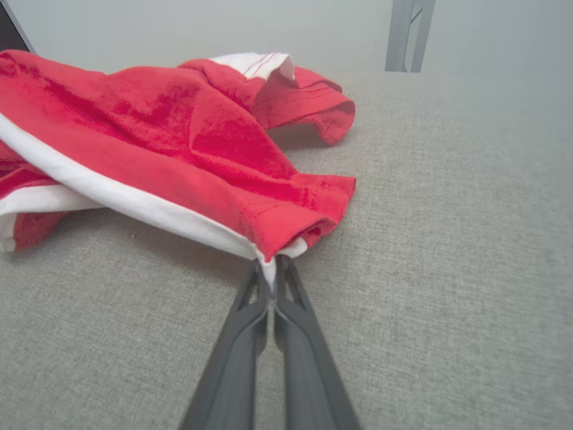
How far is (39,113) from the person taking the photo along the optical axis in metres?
0.171

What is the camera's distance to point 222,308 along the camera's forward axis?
0.133 metres

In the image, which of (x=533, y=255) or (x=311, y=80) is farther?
(x=311, y=80)

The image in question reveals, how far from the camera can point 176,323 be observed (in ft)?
0.426

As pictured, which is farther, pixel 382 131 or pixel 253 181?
pixel 382 131

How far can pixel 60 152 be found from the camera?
0.150 meters

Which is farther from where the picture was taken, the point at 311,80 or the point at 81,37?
the point at 81,37

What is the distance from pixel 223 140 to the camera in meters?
0.164

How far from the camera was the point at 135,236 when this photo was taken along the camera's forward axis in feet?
0.554

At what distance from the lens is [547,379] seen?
10.3cm

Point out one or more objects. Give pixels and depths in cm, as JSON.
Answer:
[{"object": "grey metal post", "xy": [402, 36], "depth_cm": 57.8}, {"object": "red garment", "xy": [172, 131], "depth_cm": 16.9}, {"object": "grey cloth counter", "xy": [452, 269], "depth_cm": 13.7}]

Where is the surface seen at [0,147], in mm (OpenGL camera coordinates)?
(-177, 42, -169)

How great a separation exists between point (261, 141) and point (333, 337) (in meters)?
0.108

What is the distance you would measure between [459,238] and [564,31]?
1.942 feet

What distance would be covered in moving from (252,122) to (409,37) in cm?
56.0

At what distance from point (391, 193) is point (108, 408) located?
175 millimetres

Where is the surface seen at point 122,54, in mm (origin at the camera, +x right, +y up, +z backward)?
(-425, 417, -760)

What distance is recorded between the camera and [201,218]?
0.134 meters
